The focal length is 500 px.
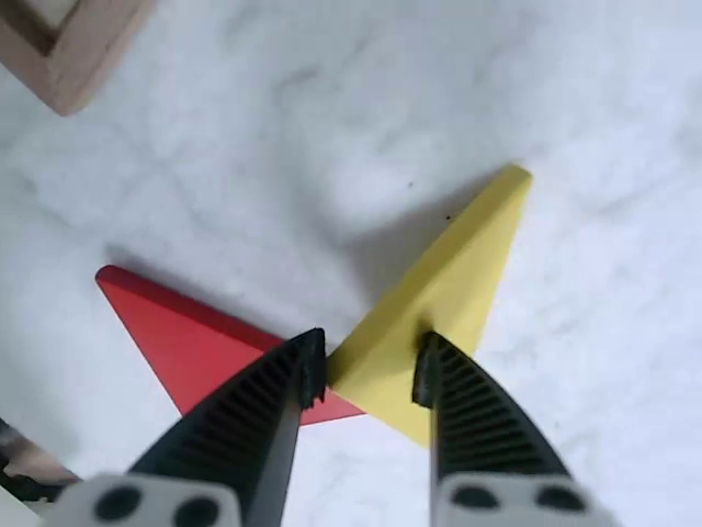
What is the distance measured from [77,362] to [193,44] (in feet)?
0.389

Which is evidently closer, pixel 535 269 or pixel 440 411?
pixel 440 411

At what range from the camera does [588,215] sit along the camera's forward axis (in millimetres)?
126

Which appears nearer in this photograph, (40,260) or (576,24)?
(576,24)

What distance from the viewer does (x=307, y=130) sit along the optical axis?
12.2cm

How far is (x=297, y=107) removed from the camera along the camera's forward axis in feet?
0.391

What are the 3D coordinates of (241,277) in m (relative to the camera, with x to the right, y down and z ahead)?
(-0.030, 0.006, 0.146)

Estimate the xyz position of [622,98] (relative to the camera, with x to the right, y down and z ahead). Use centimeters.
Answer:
(6.2, -3.5, 11.1)

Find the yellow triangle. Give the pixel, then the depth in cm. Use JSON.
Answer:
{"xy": [450, 275], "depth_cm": 12.1}

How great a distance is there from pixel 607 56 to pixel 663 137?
2.4 cm

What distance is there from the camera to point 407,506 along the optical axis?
0.628ft

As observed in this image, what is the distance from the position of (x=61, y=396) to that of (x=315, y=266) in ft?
0.375

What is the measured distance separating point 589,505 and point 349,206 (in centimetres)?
8.3

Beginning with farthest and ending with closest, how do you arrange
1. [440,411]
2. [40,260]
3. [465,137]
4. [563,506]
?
[40,260] > [465,137] > [440,411] > [563,506]

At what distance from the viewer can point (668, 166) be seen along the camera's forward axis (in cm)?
11.8

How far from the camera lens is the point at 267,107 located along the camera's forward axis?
0.120 metres

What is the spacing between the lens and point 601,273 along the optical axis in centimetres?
13.4

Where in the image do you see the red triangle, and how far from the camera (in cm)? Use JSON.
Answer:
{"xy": [187, 324], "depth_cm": 15.8}

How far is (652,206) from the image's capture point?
123mm
